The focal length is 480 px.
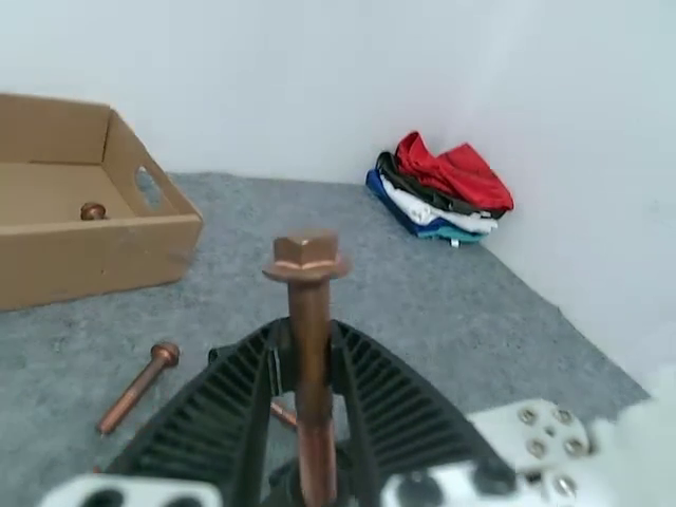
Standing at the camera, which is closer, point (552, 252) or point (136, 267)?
point (136, 267)

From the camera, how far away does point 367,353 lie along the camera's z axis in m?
0.11

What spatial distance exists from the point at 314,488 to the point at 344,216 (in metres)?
0.53

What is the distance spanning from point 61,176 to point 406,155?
1.561ft

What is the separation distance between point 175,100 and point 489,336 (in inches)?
17.25

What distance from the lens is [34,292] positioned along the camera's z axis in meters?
0.32

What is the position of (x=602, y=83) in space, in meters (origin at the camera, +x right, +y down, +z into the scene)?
(0.355, -0.227, 0.639)

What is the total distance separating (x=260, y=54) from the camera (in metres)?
0.54

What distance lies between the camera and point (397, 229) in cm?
68.8

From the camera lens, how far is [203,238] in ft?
1.55

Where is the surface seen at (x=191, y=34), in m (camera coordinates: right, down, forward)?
(-0.146, -0.220, 0.480)

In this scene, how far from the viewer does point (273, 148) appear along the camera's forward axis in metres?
0.63

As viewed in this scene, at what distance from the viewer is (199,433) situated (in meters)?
0.09

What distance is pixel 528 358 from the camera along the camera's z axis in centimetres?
55.3

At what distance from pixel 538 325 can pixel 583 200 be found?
0.19 m

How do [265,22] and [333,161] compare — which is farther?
[333,161]

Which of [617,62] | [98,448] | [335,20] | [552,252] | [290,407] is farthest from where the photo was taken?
[552,252]

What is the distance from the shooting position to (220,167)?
23.59 inches

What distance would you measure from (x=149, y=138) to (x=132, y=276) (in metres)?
0.22

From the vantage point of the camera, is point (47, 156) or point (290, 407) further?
point (47, 156)

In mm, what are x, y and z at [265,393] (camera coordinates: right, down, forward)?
(-16, 31, 107)

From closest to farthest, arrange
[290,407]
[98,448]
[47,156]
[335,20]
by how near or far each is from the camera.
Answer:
[98,448] < [290,407] < [47,156] < [335,20]

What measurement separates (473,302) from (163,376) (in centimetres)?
40.3
